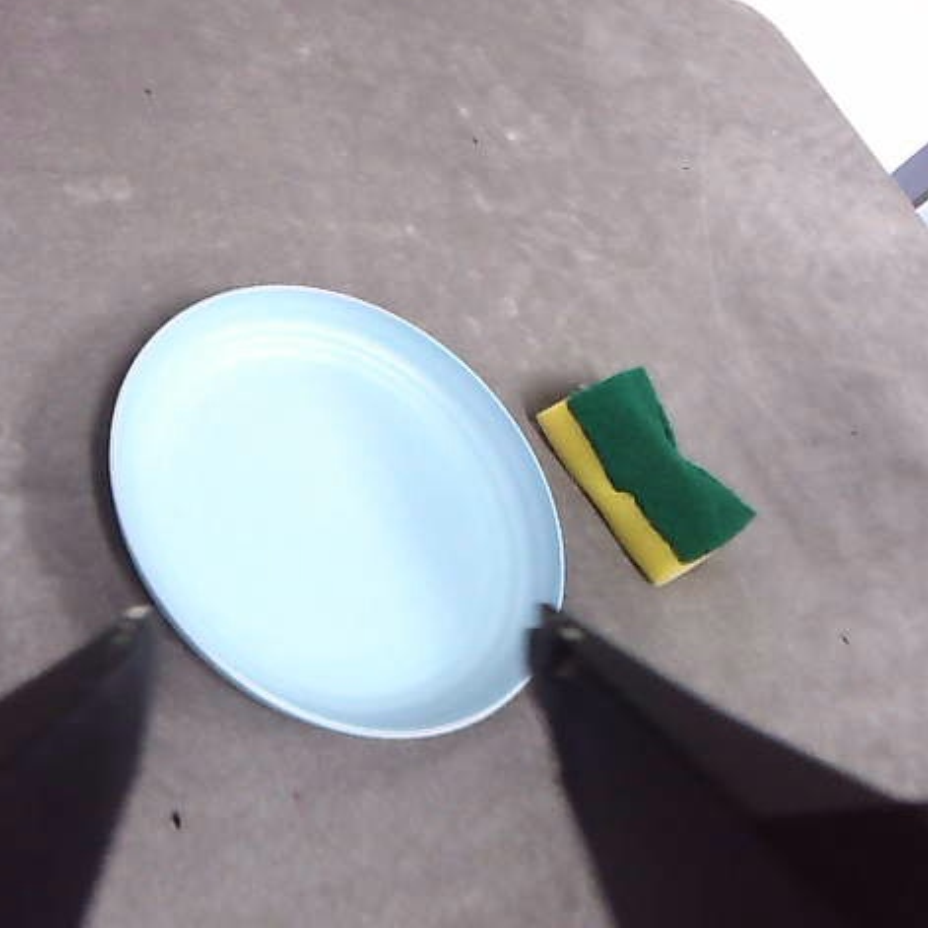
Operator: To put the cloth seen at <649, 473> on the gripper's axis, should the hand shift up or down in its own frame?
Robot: In the gripper's own frame, pointing straight at the cloth seen at <649, 473> requires the gripper to move down.
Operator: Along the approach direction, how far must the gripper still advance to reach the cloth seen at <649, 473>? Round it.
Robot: In the pointing direction, the distance still to close between the jaws and the cloth seen at <649, 473> is 30 centimeters.
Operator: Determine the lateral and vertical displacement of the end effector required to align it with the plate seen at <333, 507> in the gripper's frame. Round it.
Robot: Aligning the claw with the plate seen at <333, 507> in the gripper frame takes 1 centimeter to the left and 8 centimeters down.
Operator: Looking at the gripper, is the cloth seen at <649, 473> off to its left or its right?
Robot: To center on the cloth seen at <649, 473>, the arm must translate right.
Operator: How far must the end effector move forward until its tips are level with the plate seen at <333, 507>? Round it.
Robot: Along where the gripper points, the separation between its tips and the plate seen at <333, 507> is 23 centimeters.
